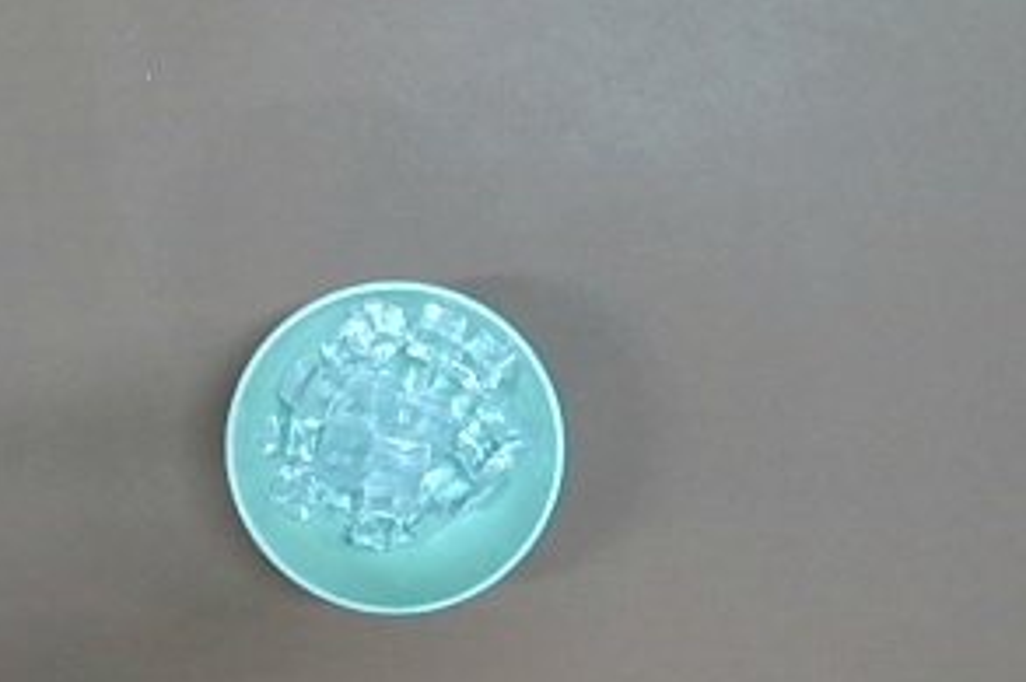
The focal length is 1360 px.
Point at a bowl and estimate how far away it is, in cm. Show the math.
Position in the image: (285, 512)
Edges: (225, 447), (565, 447)
Span in pixels = 565 − 225 = 340 px
Physical span ≈ 13.7 cm
Depth = focal length × physical span / span in pixels = 1360 × 13.7 / 340 = 54.8 cm
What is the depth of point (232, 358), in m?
0.59
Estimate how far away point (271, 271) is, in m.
0.58
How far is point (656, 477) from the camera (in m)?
0.60
